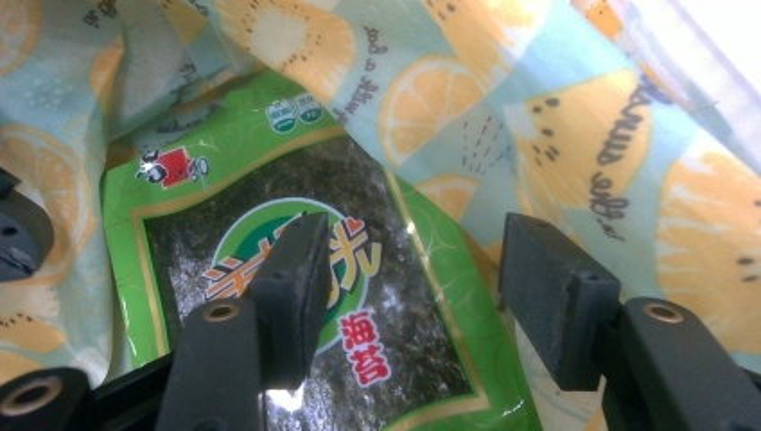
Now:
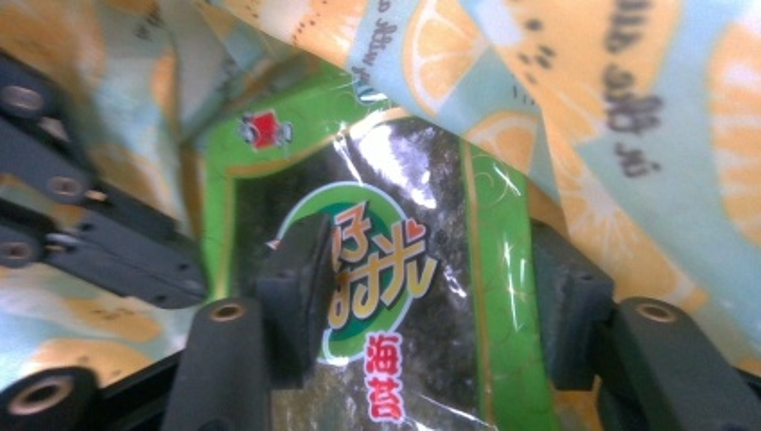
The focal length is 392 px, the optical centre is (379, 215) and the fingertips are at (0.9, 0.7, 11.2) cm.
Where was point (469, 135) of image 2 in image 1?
[419, 186]
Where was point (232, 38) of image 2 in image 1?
[196, 44]
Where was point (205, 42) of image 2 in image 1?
[163, 41]
